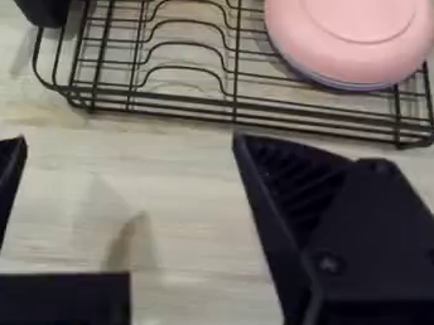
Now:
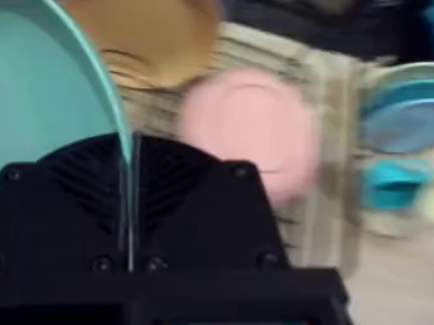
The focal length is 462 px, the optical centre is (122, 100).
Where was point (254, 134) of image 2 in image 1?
[351, 7]
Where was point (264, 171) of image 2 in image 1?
[370, 44]
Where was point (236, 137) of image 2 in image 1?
[331, 15]
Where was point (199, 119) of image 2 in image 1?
[286, 5]
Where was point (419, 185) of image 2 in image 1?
out of view
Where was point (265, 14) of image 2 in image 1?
out of view
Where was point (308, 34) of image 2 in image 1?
out of view
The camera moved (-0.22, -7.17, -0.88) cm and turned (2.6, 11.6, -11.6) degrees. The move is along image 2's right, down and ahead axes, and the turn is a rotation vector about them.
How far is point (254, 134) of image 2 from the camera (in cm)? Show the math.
Match in image 1: (351, 7)
Lens distortion: small
With the camera's turn undone = (351, 7) rotated by (-2.6, -11.6, 11.6) degrees = (254, 70)
Parallax in y = 70 - 134 = -64 px
Pixels from centre = 70 - 100 = -30 px
Depth = (focal length × move down - pixels from centre × move ahead) / parallax = (462 × (-7.17) - (-30) × (-0.88)) / (-64) = (-3312.54 - 26.4) / (-64) = -3338.94 / (-64) = 52.2 cm
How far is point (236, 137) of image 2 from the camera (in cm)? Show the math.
Match in image 1: (331, 15)
Lens distortion: small
With the camera's turn undone = (331, 15) rotated by (-2.6, -11.6, 11.6) degrees = (236, 73)
Parallax in y = 73 - 137 = -64 px
Pixels from centre = 73 - 100 = -27 px
Depth = (focal length × move down - pixels from centre × move ahead) / parallax = (462 × (-7.17) - (-27) × (-0.88)) / (-64) = (-3312.54 - 23.76) / (-64) = -3336.3 / (-64) = 52.1 cm
